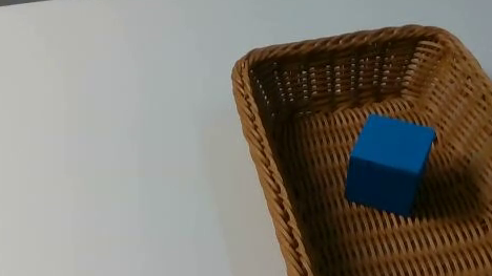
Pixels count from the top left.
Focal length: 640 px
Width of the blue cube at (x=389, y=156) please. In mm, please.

52 millimetres

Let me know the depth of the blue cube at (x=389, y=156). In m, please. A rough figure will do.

0.47 metres

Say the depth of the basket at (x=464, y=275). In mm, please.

466 millimetres

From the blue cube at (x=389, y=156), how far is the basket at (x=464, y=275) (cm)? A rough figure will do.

10 centimetres

